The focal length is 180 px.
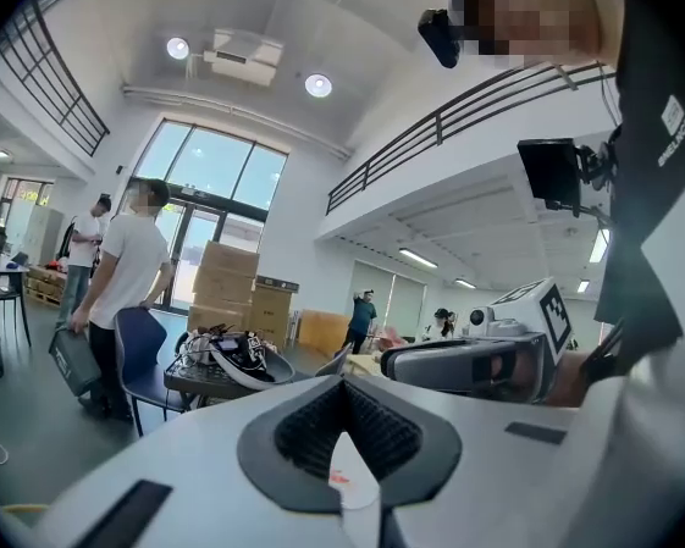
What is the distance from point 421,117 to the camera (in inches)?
86.59

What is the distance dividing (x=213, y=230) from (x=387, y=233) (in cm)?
371.5

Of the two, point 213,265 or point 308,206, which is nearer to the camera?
point 213,265

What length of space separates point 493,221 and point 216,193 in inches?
205.18

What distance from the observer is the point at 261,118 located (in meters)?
3.32

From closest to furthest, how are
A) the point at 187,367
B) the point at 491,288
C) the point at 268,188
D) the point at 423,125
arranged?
1. the point at 187,367
2. the point at 423,125
3. the point at 268,188
4. the point at 491,288

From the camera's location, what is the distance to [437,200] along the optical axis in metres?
2.18

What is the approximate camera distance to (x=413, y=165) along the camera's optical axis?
77.20 inches

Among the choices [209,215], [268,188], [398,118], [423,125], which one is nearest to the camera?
[423,125]

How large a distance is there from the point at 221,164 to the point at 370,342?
5505 millimetres

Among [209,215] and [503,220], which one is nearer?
[503,220]

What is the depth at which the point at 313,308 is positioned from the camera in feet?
13.59

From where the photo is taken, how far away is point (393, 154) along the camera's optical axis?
2509 mm

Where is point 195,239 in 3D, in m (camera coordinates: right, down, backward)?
(-3.169, -0.769, -3.326)

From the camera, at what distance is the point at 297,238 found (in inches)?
158.46

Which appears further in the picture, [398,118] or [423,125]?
[398,118]

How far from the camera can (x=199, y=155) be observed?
3216 millimetres

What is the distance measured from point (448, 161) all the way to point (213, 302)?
10.348ft

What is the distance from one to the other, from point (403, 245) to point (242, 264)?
10.597ft

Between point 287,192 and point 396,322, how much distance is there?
476.0 centimetres

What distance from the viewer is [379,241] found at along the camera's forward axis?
159.69 inches

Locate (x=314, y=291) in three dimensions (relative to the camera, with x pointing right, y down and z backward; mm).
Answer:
(-645, 394, -4178)

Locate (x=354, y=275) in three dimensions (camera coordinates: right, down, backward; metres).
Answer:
(0.320, 0.032, -4.791)
